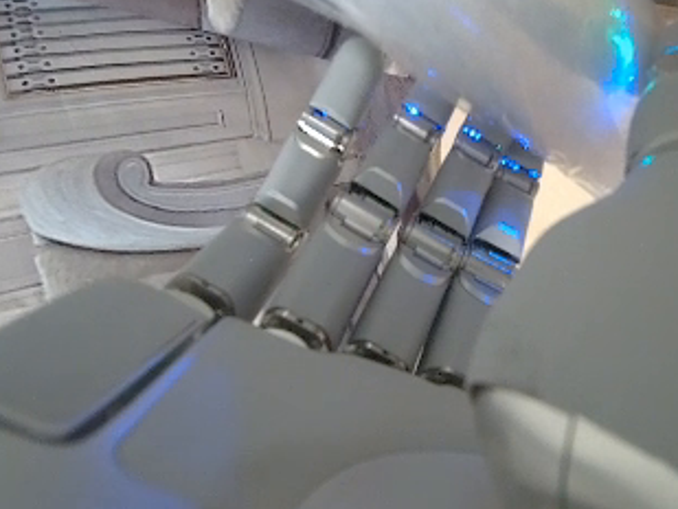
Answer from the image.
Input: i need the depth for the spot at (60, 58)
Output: 49.0 centimeters.
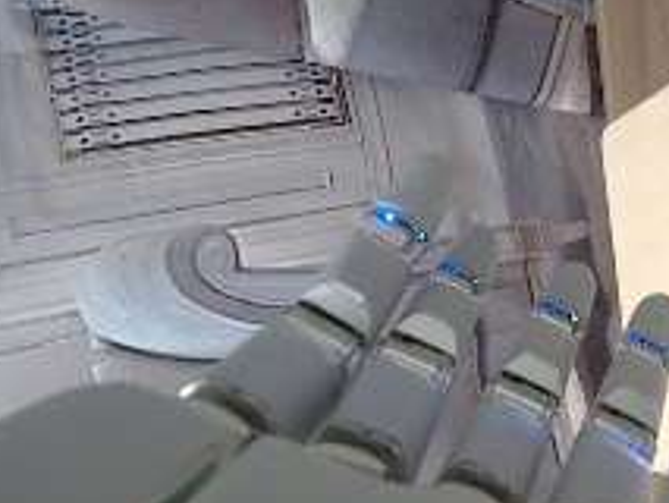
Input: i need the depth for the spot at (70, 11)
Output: 56.3 centimeters.
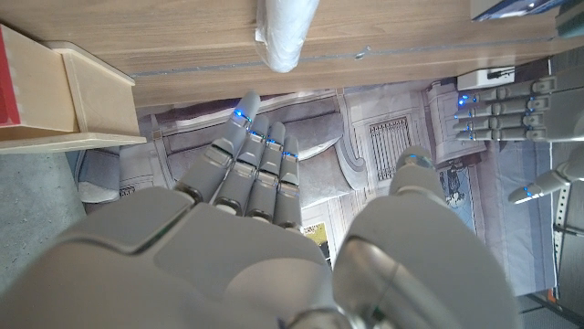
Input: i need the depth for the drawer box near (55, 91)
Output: 24.8 centimeters.
